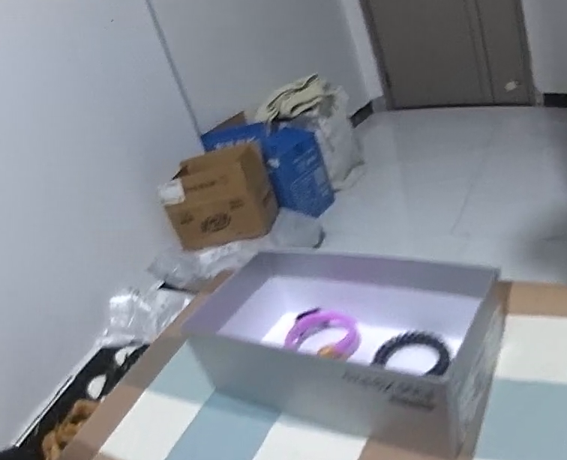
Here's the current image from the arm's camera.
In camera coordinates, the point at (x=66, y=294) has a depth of 1.067m.
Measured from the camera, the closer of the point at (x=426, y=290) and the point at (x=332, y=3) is the point at (x=426, y=290).
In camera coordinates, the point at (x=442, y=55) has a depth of 2.307m.
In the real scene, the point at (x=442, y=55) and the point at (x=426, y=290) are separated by 2.384m, point to point.
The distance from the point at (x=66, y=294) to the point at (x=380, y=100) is 2.095m.
